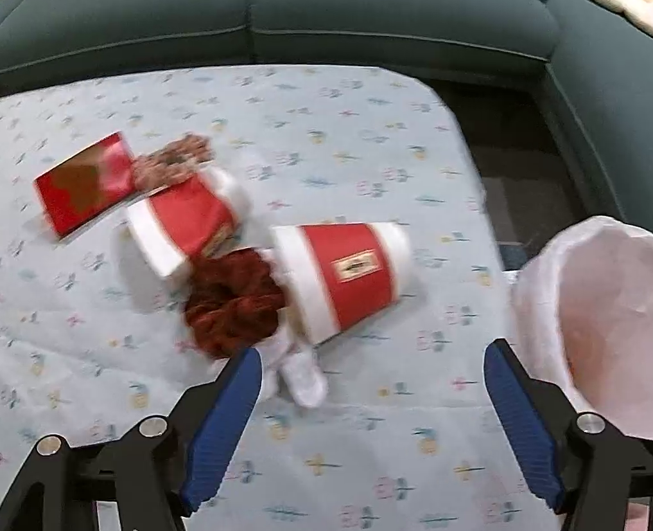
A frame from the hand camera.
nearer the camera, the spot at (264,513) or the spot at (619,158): spot at (264,513)
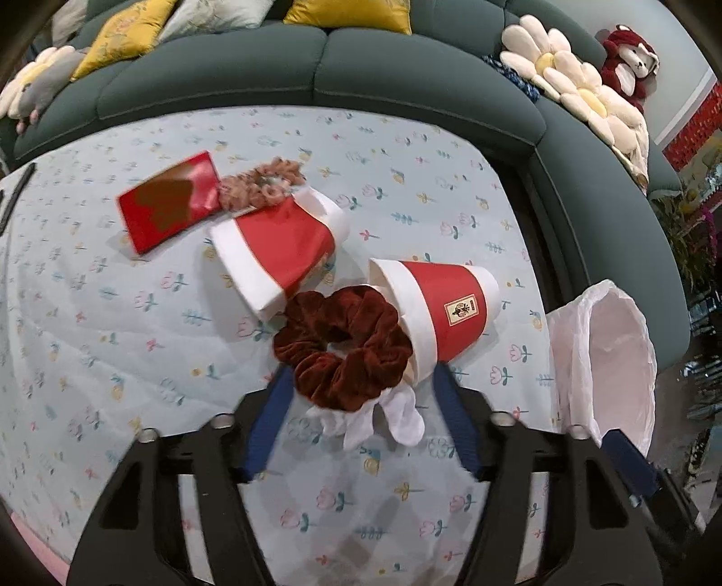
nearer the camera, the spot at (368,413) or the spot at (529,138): spot at (368,413)
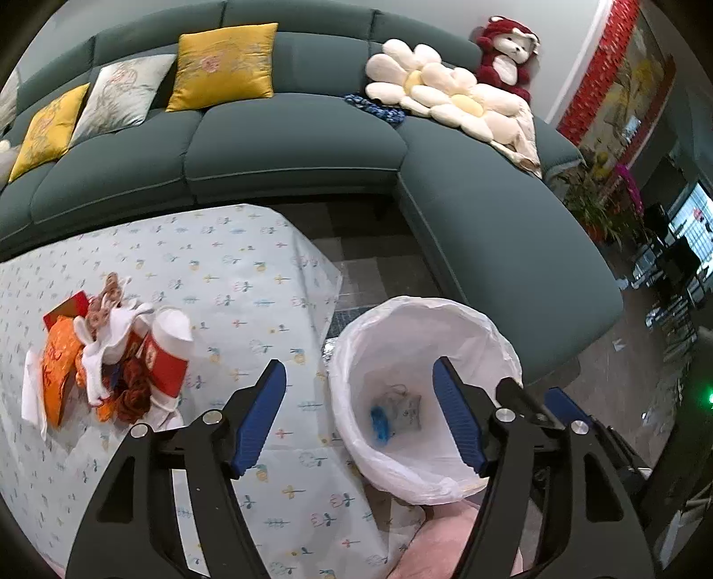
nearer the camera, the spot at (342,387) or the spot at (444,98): spot at (342,387)
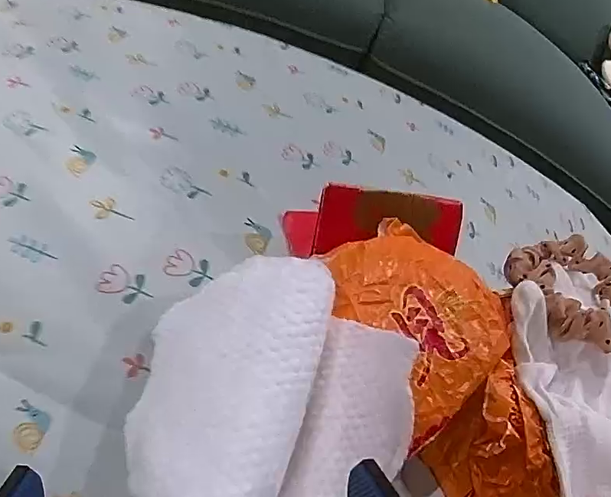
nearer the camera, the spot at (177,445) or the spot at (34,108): spot at (177,445)
